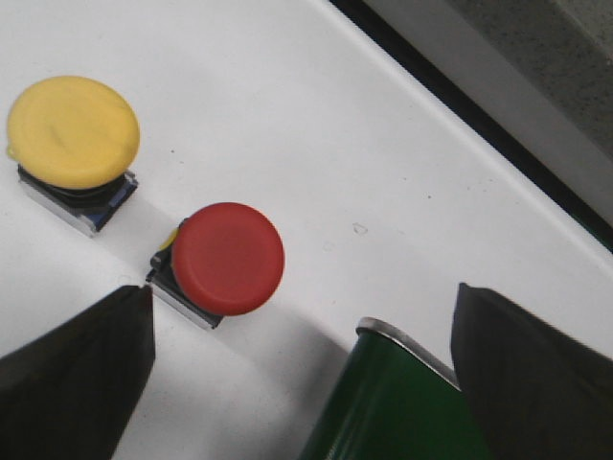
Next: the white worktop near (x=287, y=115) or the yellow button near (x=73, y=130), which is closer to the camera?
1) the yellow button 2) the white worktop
1
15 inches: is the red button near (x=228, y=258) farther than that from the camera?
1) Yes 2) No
2
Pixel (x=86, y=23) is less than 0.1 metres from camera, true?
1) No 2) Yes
1
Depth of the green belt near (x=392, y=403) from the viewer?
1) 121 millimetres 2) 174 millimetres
2
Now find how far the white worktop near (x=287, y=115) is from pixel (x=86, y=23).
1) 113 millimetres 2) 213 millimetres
1
